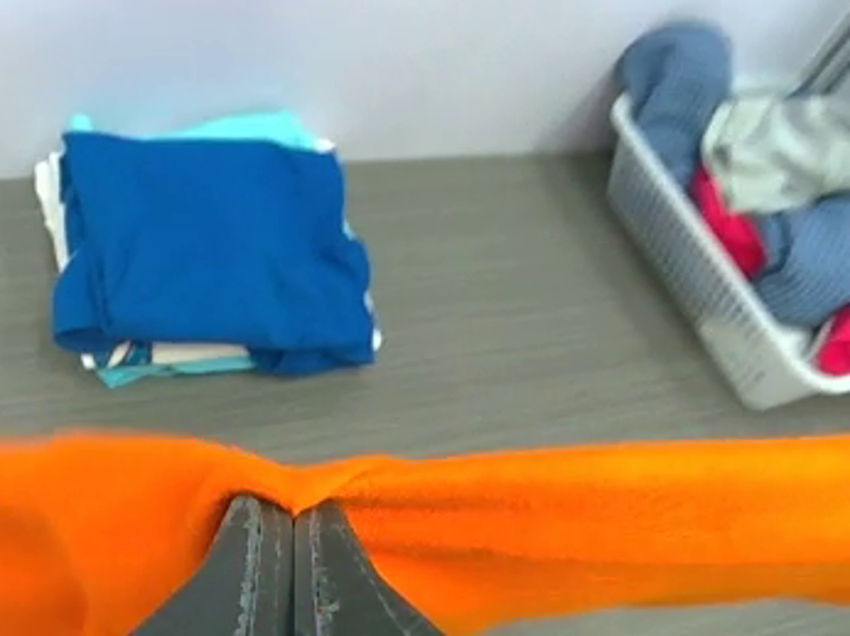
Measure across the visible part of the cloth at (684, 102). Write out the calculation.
Actual size ≈ 9.6 cm
Edges: (635, 121), (731, 84)
Apparent size = sqrt((731 - 635)^2 + (121 - 84)^2) = 103 px
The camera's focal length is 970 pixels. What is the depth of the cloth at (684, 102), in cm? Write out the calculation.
Depth = focal length * actual size / apparent size = 970 * 9.6 / 103 = 90.4 cm
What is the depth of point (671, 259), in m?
0.902
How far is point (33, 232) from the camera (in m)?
0.806
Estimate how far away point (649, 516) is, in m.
0.164
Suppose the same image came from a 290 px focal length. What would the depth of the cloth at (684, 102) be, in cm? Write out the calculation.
Depth = focal length * actual size / apparent size = 290 * 9.6 / 103 = 27.0 cm
